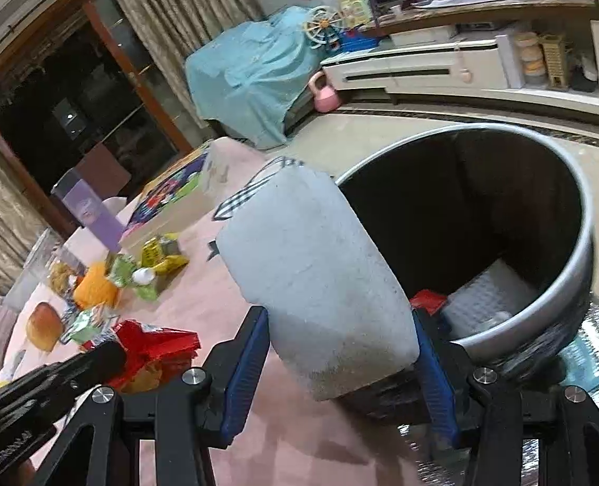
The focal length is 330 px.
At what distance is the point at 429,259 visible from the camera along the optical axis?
0.297 metres

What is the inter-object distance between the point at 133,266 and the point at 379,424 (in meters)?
0.312

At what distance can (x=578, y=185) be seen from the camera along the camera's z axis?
5.02 inches

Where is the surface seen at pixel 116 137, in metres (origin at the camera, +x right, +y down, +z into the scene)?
(-2.154, -1.176, 3.192)

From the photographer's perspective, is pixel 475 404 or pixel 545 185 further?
pixel 545 185

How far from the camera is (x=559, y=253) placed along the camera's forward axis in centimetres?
17.9

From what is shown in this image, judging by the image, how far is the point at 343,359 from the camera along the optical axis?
0.332 feet

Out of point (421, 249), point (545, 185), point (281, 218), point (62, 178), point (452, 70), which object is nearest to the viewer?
point (281, 218)

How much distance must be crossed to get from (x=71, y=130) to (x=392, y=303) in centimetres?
390.5

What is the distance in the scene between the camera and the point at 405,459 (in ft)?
0.416

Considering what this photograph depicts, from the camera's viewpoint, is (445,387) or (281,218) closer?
(445,387)

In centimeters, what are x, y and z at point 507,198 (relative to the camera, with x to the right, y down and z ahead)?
(16.9, -3.5, 22.4)

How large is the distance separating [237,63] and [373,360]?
2.145 m

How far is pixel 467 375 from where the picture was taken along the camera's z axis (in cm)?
7.3

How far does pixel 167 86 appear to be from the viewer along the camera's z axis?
2.341 meters

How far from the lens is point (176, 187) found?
1.552ft

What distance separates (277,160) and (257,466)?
1.271 feet

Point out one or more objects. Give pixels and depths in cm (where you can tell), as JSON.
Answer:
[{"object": "white foam block", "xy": [319, 285], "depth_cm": 10.3}, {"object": "white trash bin", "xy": [585, 258], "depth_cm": 10.5}, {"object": "red scrap", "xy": [427, 301]}]
